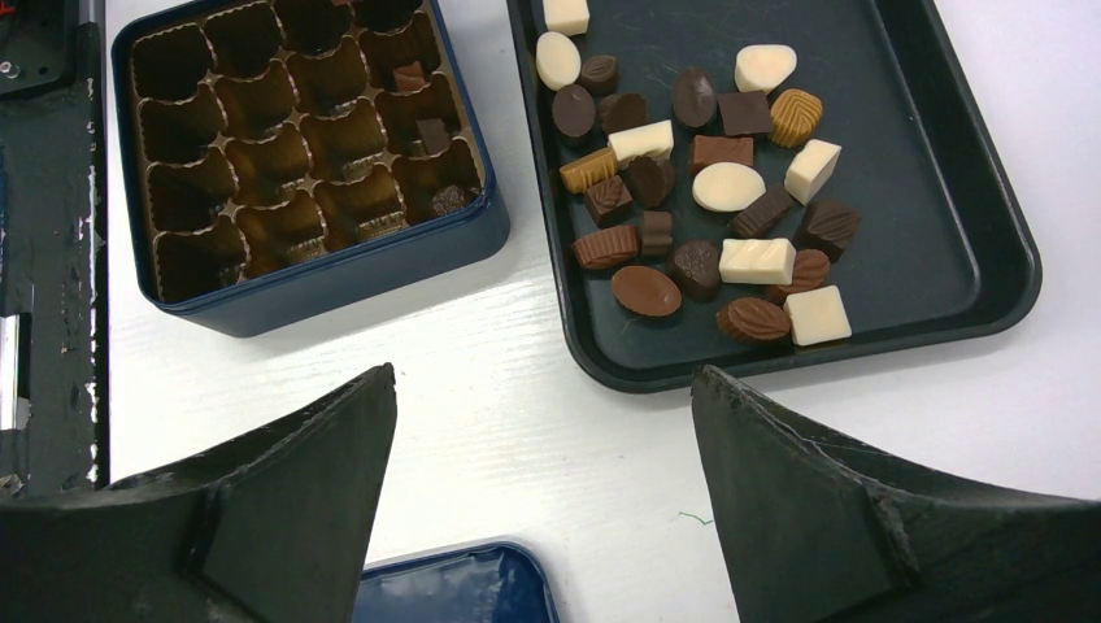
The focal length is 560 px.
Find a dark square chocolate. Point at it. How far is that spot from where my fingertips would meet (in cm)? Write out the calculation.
Where the fingertips would meet: at (541, 376), depth ~ 15.0 cm
Dark square chocolate: at (743, 107), depth ~ 31.8 cm
Ahead = object depth - fingertip depth = 31.8 - 15.0 = 16.8 cm
Right of the fingertips ~ 11.3 cm
Down from the fingertips ~ -13.4 cm
Total distance = sqrt(ahead**2 + right**2 + down**2) = sqrt(16.8**2 + 11.3**2 + (-13.4)**2) = 24.3 cm
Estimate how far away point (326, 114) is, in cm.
35.0
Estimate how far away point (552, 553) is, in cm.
28.2
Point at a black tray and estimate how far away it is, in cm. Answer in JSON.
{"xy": [934, 275], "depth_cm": 30.3}
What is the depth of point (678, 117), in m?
0.32
